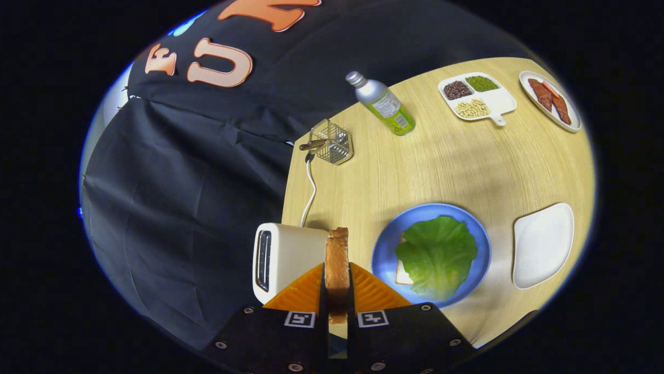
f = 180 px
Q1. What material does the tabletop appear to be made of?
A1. Light-coloured wood

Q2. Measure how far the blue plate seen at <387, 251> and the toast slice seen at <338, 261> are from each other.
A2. 22.3 centimeters

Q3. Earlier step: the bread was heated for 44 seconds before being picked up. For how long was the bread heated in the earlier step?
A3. 44 seconds

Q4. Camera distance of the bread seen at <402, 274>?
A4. 25.6 centimeters

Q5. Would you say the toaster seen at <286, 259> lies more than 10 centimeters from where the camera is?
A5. yes

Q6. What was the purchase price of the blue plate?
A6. Cannot be determined from the photo

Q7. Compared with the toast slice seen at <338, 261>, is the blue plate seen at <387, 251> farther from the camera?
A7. yes

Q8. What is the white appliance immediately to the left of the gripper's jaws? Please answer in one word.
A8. Toaster

